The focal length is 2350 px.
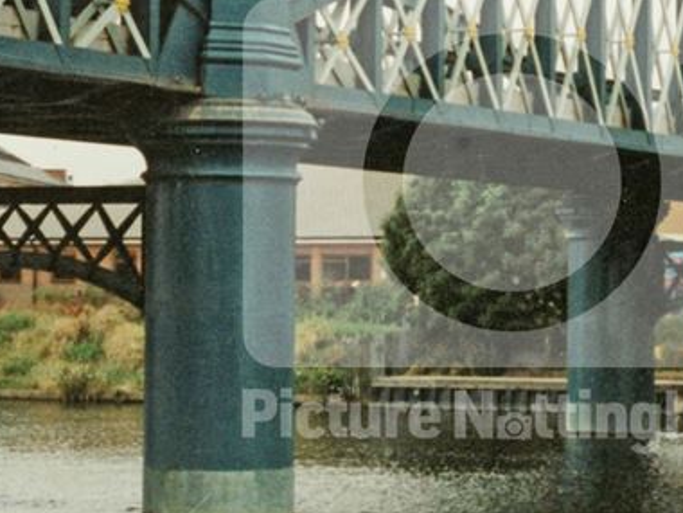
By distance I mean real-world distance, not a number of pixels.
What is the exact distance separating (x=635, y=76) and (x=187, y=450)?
2326 centimetres

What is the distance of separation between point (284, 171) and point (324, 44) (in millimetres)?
5862

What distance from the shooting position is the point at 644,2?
210 ft

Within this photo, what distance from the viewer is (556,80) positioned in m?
64.1

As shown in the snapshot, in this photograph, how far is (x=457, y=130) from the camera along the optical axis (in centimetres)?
5545

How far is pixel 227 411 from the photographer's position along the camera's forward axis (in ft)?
146

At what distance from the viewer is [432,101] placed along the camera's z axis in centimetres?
5148

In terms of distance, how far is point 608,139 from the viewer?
60.0 meters

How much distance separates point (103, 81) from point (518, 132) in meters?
16.4

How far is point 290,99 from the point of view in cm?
4491

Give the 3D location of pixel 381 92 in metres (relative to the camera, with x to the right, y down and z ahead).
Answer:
(0.86, -3.49, 50.06)

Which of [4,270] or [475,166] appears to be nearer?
[4,270]

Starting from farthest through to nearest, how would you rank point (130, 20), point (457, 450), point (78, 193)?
point (457, 450), point (78, 193), point (130, 20)

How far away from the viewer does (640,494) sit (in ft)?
191

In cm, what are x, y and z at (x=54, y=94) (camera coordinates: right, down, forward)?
(-525, -298, 4356)

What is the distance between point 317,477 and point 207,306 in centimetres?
1924

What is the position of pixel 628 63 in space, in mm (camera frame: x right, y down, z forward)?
(7737, -5197, 62985)

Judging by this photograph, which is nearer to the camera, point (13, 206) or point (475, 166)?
point (13, 206)

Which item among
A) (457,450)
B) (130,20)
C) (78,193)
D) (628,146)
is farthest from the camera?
(457,450)

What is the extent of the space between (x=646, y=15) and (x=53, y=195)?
2026cm

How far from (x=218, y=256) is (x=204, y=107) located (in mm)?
2827

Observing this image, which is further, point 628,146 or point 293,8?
point 628,146

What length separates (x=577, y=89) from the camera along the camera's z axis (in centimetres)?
6403
